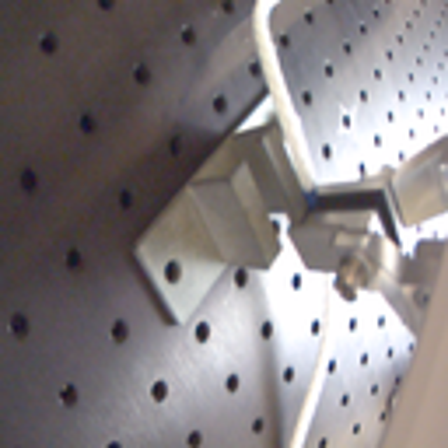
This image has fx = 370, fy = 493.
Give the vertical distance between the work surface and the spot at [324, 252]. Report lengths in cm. 4.3 centimeters.
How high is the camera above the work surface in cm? 12.1 centimeters.
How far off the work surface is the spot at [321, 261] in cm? 4.0 centimeters.
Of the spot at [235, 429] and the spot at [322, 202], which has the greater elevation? The spot at [322, 202].
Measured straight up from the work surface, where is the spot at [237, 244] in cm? 1.7 centimeters.
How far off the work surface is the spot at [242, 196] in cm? 2.8 centimeters.
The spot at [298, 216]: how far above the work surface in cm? 2.8 centimeters.
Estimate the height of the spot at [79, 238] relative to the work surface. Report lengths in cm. 0.0 centimeters.
